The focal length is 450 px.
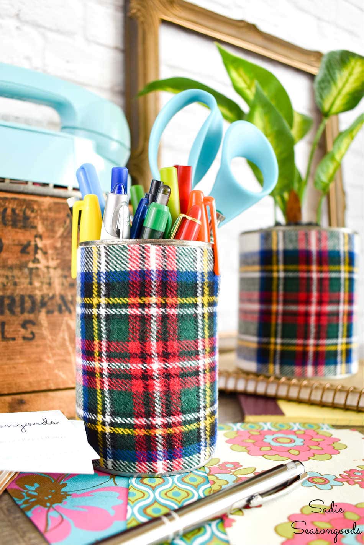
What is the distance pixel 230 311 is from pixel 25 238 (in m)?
0.40

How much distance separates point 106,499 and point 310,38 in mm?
802

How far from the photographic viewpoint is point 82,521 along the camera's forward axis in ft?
0.77

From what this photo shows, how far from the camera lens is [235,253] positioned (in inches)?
28.3

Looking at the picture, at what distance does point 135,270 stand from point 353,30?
0.79m

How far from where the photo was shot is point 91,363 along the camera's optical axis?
0.96ft

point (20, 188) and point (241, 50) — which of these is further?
point (241, 50)

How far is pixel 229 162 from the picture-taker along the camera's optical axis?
0.33 meters

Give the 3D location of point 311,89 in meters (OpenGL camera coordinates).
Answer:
(0.23, 0.32, -0.80)

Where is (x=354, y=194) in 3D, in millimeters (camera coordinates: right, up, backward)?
(334, 152, -870)

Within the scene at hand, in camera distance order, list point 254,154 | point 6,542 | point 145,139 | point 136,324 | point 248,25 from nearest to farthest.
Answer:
point 6,542 → point 136,324 → point 254,154 → point 145,139 → point 248,25

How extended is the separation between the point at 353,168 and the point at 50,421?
770 millimetres

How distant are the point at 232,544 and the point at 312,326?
0.30 metres

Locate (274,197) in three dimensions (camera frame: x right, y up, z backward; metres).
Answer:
(0.11, 0.09, -0.55)

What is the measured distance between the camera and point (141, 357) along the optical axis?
280 millimetres

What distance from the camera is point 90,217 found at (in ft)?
0.98

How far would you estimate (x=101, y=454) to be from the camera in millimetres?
291

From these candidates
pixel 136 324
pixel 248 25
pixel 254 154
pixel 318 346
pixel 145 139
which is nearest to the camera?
pixel 136 324

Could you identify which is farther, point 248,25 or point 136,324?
point 248,25

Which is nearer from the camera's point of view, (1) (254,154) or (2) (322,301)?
(1) (254,154)

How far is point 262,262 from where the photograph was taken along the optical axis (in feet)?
1.66

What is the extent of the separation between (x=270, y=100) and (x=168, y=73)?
172 mm

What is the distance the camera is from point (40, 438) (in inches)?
10.8
